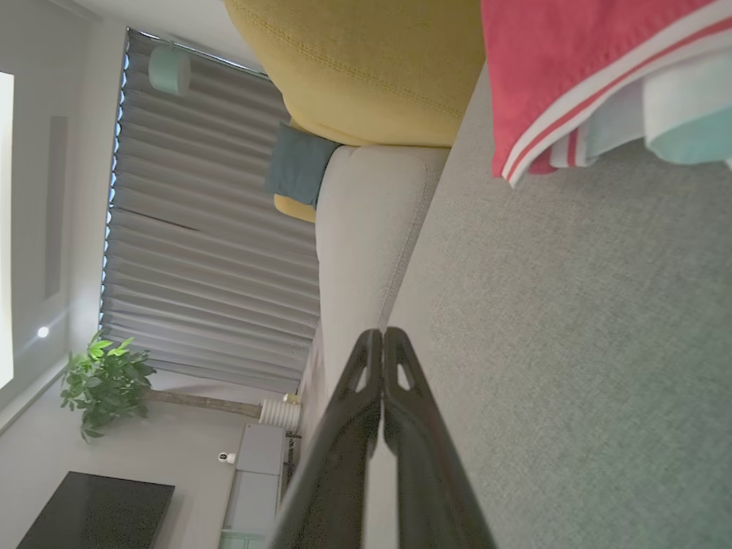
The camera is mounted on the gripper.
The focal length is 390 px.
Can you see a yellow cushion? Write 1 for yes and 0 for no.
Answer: 1
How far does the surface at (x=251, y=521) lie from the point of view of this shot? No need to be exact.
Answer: Approximately 8 feet.
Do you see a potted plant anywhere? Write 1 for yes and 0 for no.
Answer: 1
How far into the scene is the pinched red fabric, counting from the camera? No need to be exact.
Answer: Pinched red fabric not visible.
